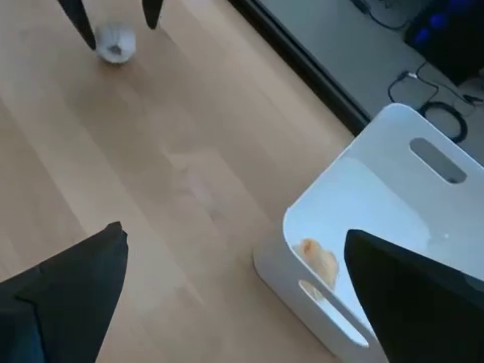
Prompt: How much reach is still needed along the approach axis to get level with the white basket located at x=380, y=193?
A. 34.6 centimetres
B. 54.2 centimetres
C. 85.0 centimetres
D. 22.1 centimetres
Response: D

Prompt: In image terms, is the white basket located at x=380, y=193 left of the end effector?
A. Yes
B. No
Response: B

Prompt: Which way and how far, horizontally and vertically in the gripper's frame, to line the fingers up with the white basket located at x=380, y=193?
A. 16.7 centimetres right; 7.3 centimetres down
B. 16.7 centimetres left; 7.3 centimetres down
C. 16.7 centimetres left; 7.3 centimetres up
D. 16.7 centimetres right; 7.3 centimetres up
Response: A

